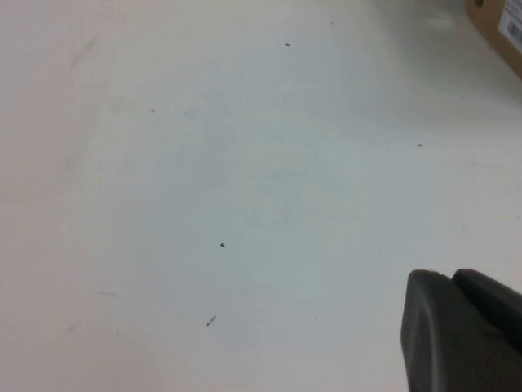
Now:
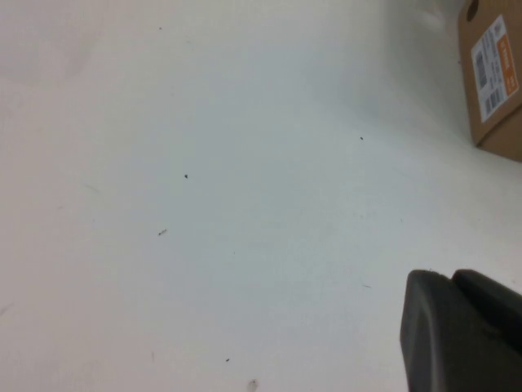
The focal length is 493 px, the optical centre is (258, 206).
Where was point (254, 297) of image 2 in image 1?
[375, 374]
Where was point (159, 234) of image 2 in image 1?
[218, 324]
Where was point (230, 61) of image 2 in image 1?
[250, 118]
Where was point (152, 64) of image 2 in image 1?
[164, 145]
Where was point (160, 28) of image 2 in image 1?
[165, 111]
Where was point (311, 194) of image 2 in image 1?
[397, 223]
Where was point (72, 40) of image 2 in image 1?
[73, 146]
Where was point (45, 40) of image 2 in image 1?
[43, 154]
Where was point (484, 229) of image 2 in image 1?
out of view
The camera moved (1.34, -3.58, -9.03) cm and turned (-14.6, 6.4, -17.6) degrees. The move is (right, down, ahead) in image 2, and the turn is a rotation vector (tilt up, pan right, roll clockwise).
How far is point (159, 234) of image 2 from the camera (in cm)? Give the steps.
In image 1: (218, 324)
Lens distortion: small
With the camera's turn undone = (218, 324) rotated by (14.6, -6.4, 17.6) degrees = (149, 173)
Disparity in y = 173 - 234 = -61 px
Pixels from centre = 173 - 206 = -33 px
Depth = (focal length × move down - pixels from centre × move ahead) / disparity = (493 × (-3.58) - (-33) × (-9.03)) / (-61) = (-1764.94 - 297.99) / (-61) = -2062.93 / (-61) = 33.8 cm
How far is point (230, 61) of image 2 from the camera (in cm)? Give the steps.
In image 1: (250, 118)
Lens distortion: small
With the camera's turn undone = (250, 118) rotated by (14.6, -6.4, 17.6) degrees = (242, -27)
Disparity in y = -27 - 61 = -88 px
Pixels from centre = -27 - 206 = -233 px
Depth = (focal length × move down - pixels from centre × move ahead) / disparity = (493 × (-3.58) - (-233) × (-9.03)) / (-88) = (-1764.94 - 2103.99) / (-88) = -3868.93 / (-88) = 44.0 cm
